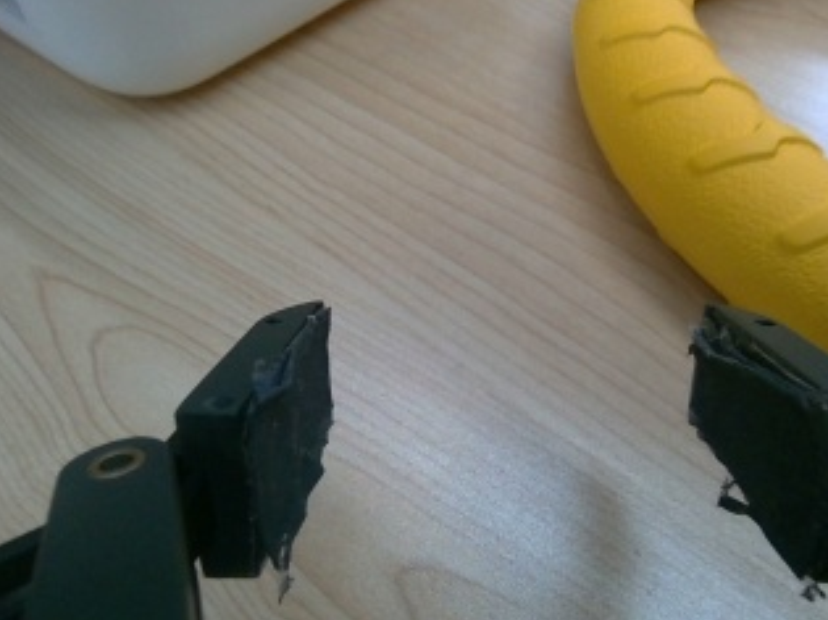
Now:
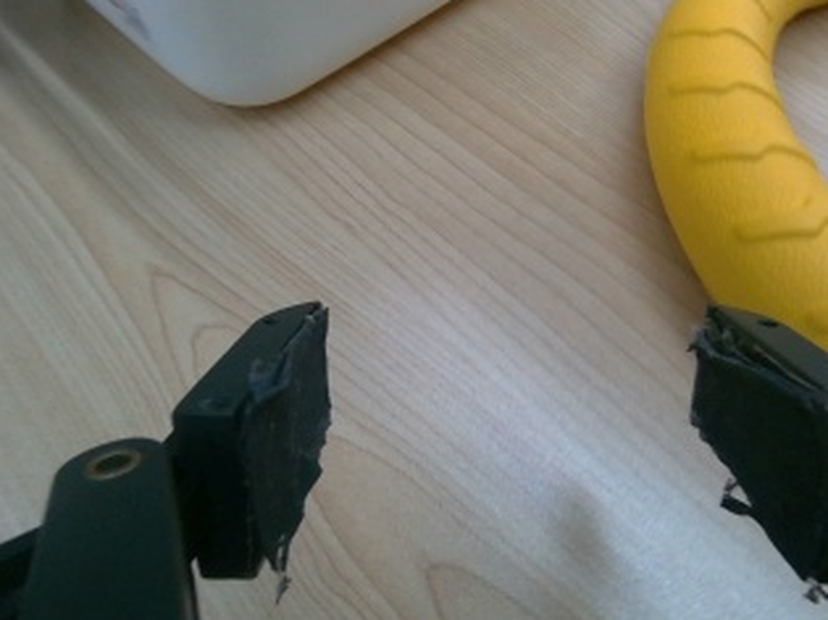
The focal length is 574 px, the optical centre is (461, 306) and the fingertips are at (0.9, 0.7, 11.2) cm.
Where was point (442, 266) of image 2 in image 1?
[381, 243]
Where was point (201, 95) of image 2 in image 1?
[95, 88]
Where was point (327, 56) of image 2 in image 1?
[234, 38]
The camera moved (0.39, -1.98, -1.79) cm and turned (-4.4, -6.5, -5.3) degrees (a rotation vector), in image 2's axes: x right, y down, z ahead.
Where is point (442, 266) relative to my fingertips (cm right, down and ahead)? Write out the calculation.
Same point in image 1: (381, 243)
Lens distortion: small
Corrected for the turn = (381, 243) rotated by (4.4, 6.5, 5.3) degrees = (454, 195)
Disparity in y = 195 - 266 = -71 px
Pixels from centre = 195 - 306 = -111 px
Depth = (focal length * move down - pixels from centre * move ahead) / disparity = (574 * (-1.98) - (-111) * (-1.79)) / (-71) = (-1136.52 - 198.69) / (-71) = -1335.21 / (-71) = 18.8 cm
Right of the camera = (x - centre x) * depth / focal length = (442 - 461) * 18.8 / 574 = -0.6 cm
Down from the camera = (y - centre y) * depth / focal length = (266 - 306) * 18.8 / 574 = -1.3 cm
Offset = (right, down, depth) - fingertips = (-0.6, -1.3, 18.8) - (0.9, 0.7, 11.2) = (-1.5, -2.0, 7.6) cm
Between the fingers? no
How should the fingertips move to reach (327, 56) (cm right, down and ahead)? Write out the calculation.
Same point in image 1: (234, 38)
Lens distortion: small
Corrected for the turn = (234, 38) rotated by (4.4, 6.5, 5.3) degrees = (326, -24)
Disparity in y = -24 - 56 = -80 px
Pixels from centre = -24 - 306 = -330 px
Depth = (focal length * move down - pixels from centre * move ahead) / disparity = (574 * (-1.98) - (-330) * (-1.79)) / (-80) = (-1136.52 - 590.7) / (-80) = -1727.22 / (-80) = 21.6 cm
Right of the camera = (x - centre x) * depth / focal length = (327 - 461) * 21.6 / 574 = -5.0 cm
Down from the camera = (y - centre y) * depth / focal length = (56 - 306) * 21.6 / 574 = -9.4 cm
Offset = (right, down, depth) - fingertips = (-5.0, -9.4, 21.6) - (0.9, 0.7, 11.2) = (-5.9, -10.1, 10.4) cm
Between the fingers? no
